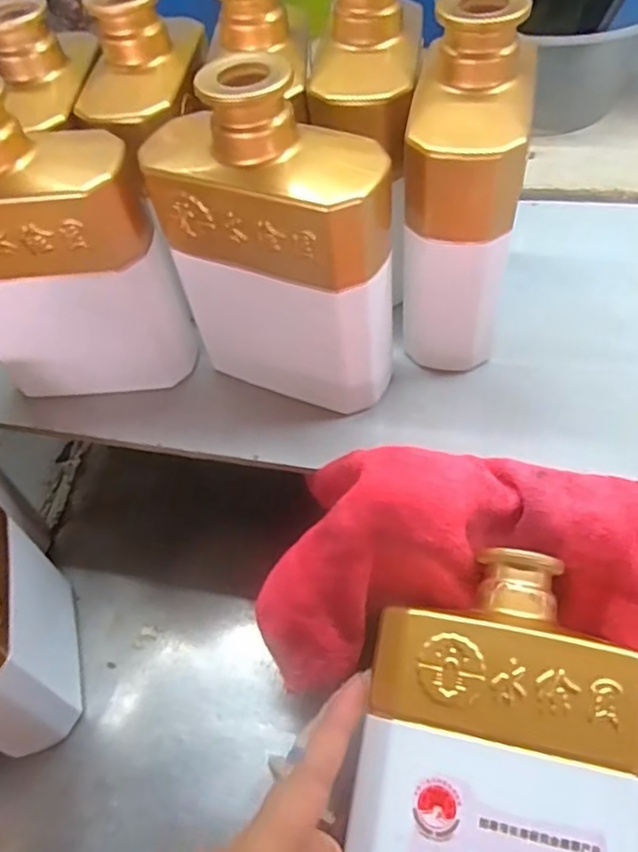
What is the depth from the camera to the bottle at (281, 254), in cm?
29.6
